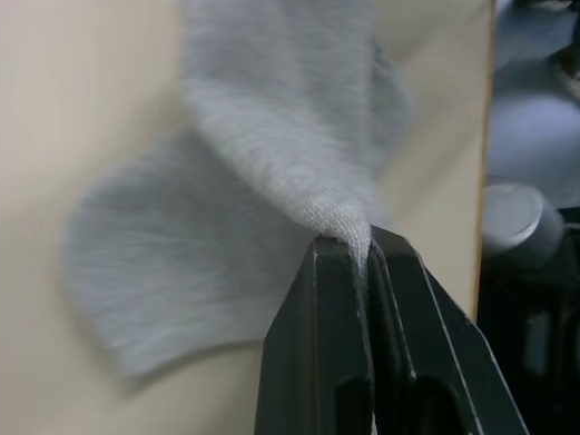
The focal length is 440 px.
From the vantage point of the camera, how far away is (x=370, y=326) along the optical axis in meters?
0.070

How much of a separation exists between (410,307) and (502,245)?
0.351 metres

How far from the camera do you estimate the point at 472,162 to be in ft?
0.709

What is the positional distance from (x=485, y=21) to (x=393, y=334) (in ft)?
0.864

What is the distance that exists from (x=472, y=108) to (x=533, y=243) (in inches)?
7.97

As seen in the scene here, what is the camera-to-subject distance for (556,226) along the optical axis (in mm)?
390

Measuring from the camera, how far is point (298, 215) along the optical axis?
8.7cm

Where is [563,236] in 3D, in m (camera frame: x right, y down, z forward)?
(0.255, 0.018, 0.396)

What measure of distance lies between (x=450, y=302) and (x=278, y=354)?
2.8 centimetres

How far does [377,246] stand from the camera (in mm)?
78

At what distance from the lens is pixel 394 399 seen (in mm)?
61

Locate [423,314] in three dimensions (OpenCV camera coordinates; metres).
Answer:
(0.020, 0.014, 0.065)

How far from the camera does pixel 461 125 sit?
22.2cm

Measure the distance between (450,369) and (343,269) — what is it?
22mm

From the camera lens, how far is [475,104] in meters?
0.233

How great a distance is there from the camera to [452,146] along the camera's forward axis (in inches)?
8.39

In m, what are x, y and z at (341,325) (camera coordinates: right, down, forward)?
(0.007, 0.015, 0.063)
